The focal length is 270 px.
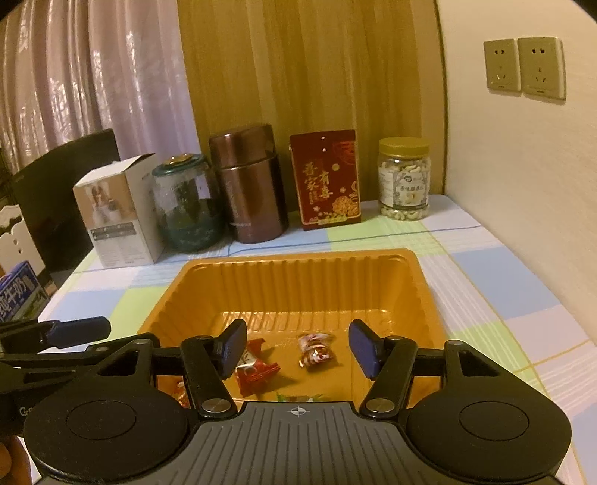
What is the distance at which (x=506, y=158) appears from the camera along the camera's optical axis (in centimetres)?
32.9

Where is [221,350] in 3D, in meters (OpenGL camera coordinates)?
(-0.028, -0.034, -0.096)

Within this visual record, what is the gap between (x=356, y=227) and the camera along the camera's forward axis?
1.556 feet

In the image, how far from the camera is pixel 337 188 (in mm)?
448

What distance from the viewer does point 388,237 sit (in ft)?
1.43

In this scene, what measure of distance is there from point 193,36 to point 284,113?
0.24 m

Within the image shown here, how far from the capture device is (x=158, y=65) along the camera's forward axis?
1006 millimetres

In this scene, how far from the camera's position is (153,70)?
39.93 inches

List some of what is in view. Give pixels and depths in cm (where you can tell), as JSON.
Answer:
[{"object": "red-and-white wrapped snack", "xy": [313, 347], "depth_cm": 25.4}, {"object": "blue carton", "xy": [18, 294]}, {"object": "red triangular packet", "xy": [256, 367], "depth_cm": 22.4}, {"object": "green candy", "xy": [298, 397]}, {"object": "orange plastic tray", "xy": [298, 257], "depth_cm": 30.3}]

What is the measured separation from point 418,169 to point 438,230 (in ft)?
0.35

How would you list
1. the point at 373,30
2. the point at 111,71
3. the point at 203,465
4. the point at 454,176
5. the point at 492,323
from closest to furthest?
the point at 203,465, the point at 492,323, the point at 373,30, the point at 454,176, the point at 111,71

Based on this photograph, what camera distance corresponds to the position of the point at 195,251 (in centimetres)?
47.6

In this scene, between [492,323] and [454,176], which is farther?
[454,176]

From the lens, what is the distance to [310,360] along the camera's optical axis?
9.71 inches

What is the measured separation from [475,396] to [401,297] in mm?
226

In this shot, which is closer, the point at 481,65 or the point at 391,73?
the point at 481,65

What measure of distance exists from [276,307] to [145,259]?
0.950 feet

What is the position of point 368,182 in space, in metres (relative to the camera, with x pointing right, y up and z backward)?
(0.141, 0.153, -0.536)
